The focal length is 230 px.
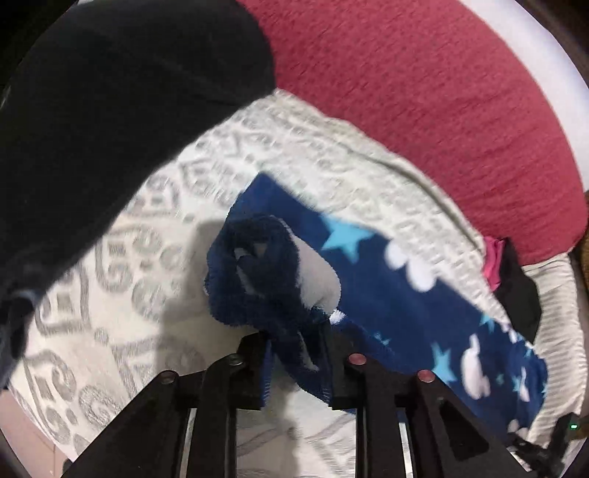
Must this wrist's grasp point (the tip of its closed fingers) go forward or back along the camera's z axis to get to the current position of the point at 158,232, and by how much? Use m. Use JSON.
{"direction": "forward", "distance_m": 0.023}

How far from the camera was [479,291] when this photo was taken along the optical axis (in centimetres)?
33.6

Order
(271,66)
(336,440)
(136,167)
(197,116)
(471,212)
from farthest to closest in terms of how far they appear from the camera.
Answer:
(471,212), (271,66), (197,116), (136,167), (336,440)

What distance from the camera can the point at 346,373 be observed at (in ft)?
0.245

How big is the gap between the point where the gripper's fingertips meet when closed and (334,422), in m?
0.093

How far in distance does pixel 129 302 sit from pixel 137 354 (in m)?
0.035

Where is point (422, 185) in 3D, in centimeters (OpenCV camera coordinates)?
(24.7, -13.6, 37.5)

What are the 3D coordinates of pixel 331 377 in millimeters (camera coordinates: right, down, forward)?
(13, 44, 72)

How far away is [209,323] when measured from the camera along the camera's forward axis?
0.136 metres

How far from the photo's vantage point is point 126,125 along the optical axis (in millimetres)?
126

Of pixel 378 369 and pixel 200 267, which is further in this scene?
pixel 200 267

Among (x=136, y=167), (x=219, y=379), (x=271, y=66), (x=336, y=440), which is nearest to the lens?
(x=219, y=379)

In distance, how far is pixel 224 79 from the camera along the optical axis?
8.83 inches

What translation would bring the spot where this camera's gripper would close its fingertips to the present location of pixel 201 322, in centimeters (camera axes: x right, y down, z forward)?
(-6.1, 0.9, 0.4)

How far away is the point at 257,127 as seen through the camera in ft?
0.974

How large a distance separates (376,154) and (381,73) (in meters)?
0.165

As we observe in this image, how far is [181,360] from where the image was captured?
11.4cm

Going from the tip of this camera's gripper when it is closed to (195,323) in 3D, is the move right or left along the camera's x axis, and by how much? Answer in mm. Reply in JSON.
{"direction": "left", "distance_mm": 64}

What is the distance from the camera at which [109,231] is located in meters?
0.132

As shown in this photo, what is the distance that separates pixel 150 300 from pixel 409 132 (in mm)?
479

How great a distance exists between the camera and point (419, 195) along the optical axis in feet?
1.223

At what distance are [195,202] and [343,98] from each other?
35.0 cm

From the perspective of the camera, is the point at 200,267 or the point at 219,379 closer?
the point at 219,379

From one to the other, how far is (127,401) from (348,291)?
176 mm

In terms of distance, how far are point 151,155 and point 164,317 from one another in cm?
15.5

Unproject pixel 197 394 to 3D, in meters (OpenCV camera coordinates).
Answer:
(-0.034, 0.049, 0.063)
